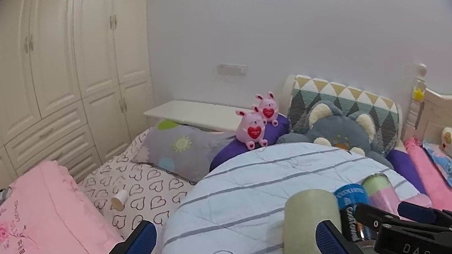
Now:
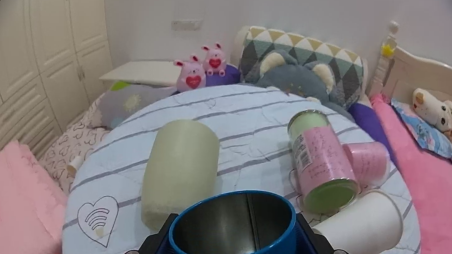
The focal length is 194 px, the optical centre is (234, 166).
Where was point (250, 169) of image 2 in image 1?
hidden
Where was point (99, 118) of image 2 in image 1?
[146, 154]
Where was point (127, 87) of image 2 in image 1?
[175, 127]
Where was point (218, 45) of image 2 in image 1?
[271, 95]
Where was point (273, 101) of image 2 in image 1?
[342, 161]
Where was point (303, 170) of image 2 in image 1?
hidden
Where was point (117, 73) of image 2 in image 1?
[161, 111]
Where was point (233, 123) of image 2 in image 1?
[318, 183]
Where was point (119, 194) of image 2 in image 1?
[236, 249]
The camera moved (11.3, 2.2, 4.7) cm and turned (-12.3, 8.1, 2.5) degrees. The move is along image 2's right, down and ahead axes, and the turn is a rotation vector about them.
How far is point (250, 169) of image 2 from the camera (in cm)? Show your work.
Same point in image 1: hidden, so can't triangulate
Estimated depth ≈ 25.4 cm
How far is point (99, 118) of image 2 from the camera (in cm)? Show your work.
Same point in image 1: (146, 154)
Lens distortion: too large to triangulate
Estimated depth ≈ 95.0 cm
